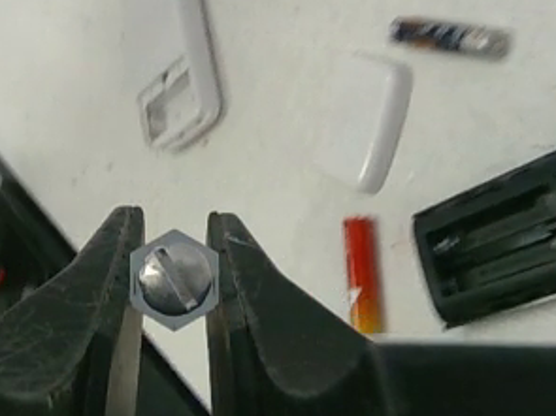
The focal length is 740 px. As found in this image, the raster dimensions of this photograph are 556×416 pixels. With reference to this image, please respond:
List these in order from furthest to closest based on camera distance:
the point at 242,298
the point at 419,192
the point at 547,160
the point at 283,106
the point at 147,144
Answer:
the point at 147,144
the point at 283,106
the point at 419,192
the point at 547,160
the point at 242,298

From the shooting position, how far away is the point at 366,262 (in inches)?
11.07

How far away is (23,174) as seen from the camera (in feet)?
1.821

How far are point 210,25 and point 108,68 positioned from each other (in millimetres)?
110

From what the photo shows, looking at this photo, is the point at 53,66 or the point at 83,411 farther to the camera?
the point at 53,66

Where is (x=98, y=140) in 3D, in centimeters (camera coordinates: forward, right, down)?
(45.8, -11.3, -4.3)

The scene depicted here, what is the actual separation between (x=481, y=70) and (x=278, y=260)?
12.3cm

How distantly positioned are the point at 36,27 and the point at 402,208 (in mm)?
379

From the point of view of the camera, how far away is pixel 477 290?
24.0cm

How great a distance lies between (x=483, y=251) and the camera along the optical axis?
0.781 feet

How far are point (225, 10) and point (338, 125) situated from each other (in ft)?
0.334

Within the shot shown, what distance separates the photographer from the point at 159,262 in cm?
11.7

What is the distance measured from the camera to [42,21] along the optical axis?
535 mm

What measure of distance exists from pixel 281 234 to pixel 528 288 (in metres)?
0.122

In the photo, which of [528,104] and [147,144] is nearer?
[528,104]

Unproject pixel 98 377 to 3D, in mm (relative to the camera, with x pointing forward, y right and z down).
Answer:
(72, -17, 16)

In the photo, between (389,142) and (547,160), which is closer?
(547,160)

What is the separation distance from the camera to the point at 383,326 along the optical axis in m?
0.282

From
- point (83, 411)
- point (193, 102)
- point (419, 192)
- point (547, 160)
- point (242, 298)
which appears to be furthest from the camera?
point (193, 102)

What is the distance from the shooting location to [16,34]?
576 mm

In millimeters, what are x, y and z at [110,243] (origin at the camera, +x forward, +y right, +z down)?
(118, -27, 6)

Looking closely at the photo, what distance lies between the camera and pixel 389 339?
0.280m

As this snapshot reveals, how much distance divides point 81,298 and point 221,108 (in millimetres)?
272
